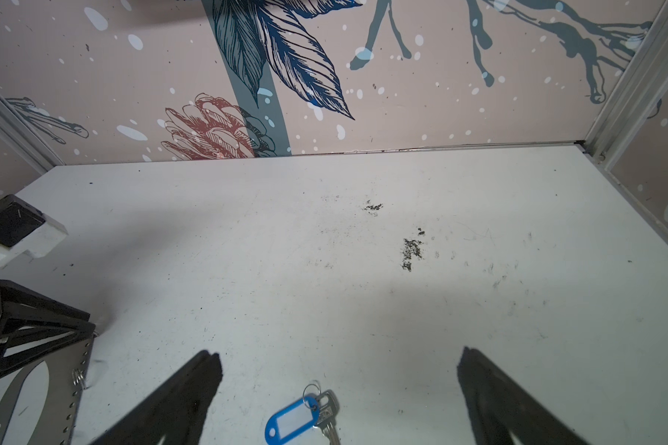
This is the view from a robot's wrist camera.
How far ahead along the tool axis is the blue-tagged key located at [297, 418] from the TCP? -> 6.0 cm more.
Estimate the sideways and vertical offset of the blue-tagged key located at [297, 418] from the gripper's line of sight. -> Shift it 3.5 cm to the left and 15.6 cm down.
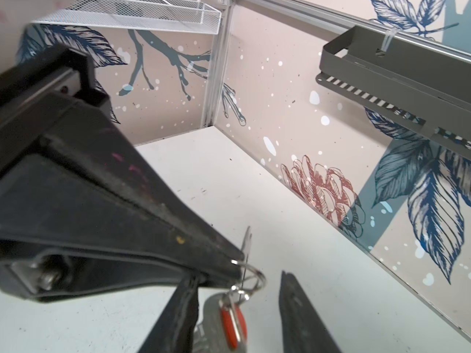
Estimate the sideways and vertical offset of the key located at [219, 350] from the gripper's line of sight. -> Shift it 0.7 cm to the left and 2.9 cm down.
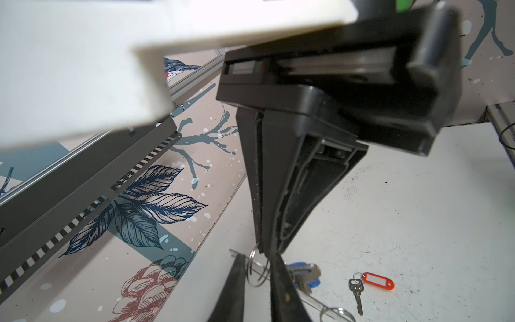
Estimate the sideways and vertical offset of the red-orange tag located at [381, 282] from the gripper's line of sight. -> Shift it 22.8 cm to the right and 24.6 cm down.
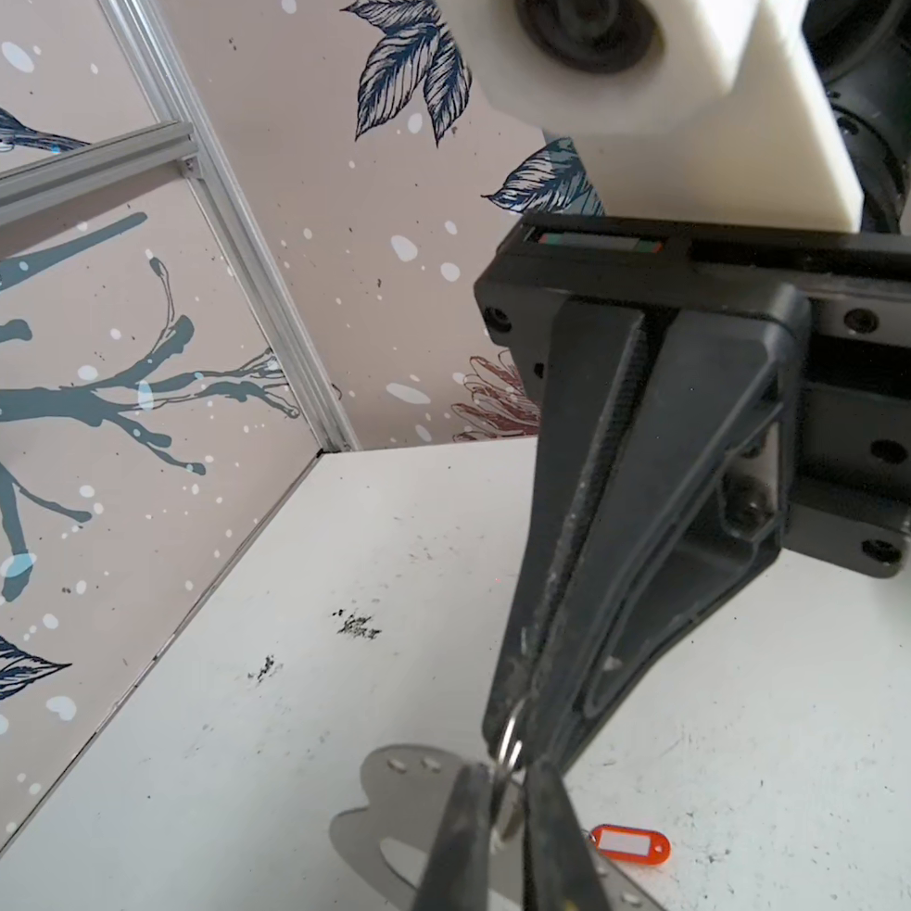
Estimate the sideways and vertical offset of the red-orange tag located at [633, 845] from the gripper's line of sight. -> Shift it 8.0 cm to the right and 28.4 cm down.
